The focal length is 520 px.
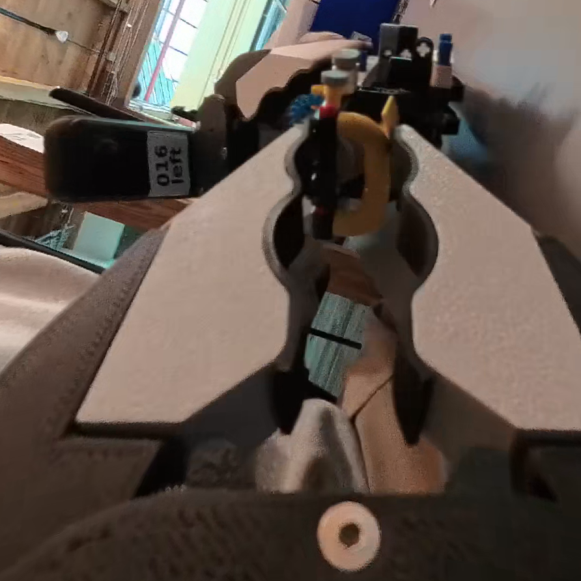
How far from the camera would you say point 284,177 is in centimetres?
10.6

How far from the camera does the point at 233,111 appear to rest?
0.939 ft

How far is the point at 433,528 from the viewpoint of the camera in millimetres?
56

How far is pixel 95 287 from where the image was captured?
8.9 centimetres

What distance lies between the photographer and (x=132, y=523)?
59 mm

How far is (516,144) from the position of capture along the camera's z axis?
0.174m

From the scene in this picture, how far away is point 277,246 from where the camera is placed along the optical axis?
98 millimetres
